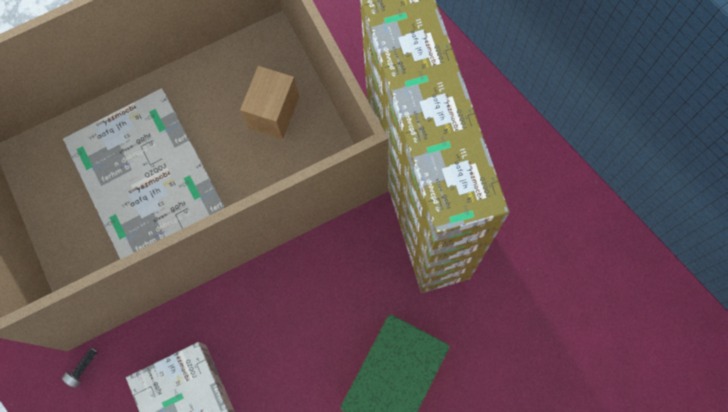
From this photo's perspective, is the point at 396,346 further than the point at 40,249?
No

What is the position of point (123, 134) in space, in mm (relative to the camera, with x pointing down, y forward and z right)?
(-79, 872, -267)

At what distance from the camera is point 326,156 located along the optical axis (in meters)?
0.871

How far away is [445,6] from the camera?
3.463ft

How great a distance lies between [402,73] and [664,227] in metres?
0.508

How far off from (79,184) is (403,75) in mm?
452

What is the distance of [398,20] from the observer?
0.600 meters

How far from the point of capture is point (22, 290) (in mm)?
763

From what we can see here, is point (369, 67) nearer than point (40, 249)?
Yes

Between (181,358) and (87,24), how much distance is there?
342 millimetres

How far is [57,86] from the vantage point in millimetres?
841

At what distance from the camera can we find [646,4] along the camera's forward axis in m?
0.691

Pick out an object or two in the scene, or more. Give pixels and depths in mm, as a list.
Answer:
- sponge (396, 370): 776 mm
- bolt (79, 369): 809 mm

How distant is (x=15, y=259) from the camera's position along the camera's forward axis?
2.576ft

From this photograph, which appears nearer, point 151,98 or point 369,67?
point 369,67

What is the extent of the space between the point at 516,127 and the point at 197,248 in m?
0.378

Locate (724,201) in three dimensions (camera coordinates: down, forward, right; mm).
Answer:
(-5, 800, 366)

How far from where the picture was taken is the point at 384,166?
77.1 centimetres
